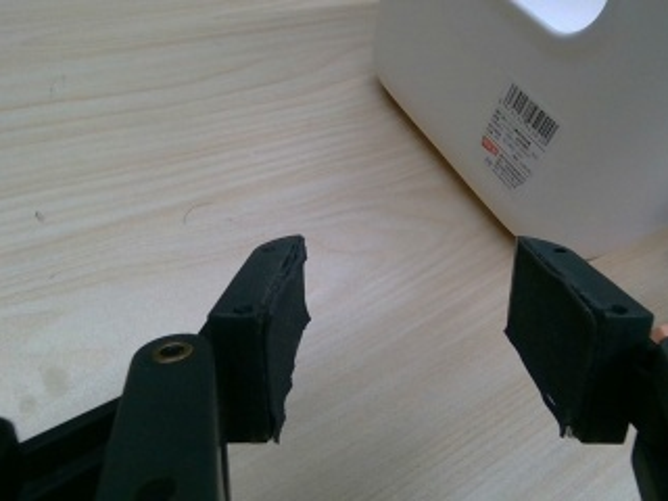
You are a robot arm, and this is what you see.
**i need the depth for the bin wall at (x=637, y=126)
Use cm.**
I'd say 13.0 centimetres.

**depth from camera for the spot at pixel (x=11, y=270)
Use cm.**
About 16.8 centimetres.

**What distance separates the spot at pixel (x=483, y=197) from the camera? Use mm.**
196 millimetres or so.

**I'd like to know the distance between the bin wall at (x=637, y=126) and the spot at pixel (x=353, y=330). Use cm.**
I'd say 11.4 centimetres.

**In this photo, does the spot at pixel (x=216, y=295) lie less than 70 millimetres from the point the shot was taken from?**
Nope.

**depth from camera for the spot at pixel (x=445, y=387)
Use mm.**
That's 157 millimetres.

